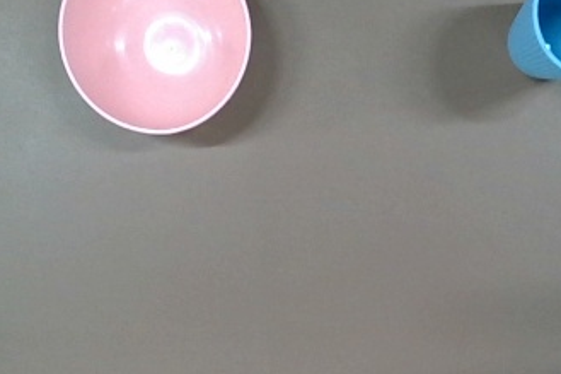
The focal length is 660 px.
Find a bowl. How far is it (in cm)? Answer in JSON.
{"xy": [154, 21], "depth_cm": 50.2}
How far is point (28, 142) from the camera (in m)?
0.533
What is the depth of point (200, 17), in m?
0.498
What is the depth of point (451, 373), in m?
0.553
